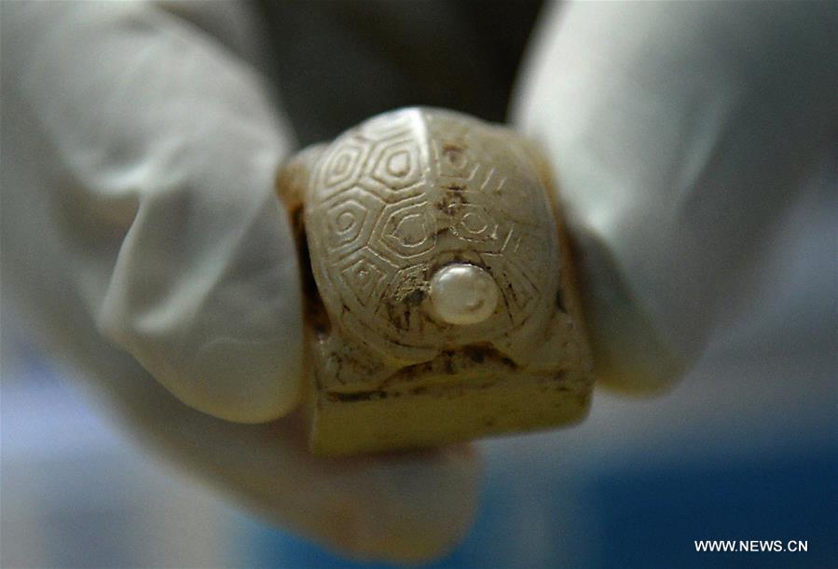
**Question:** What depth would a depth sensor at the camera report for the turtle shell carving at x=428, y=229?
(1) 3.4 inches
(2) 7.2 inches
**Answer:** (1)

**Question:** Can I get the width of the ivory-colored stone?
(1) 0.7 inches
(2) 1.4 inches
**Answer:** (1)

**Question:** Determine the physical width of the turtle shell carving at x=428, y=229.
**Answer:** 0.7 inches.

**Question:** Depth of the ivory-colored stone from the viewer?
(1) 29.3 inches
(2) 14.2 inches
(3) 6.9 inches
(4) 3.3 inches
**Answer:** (4)

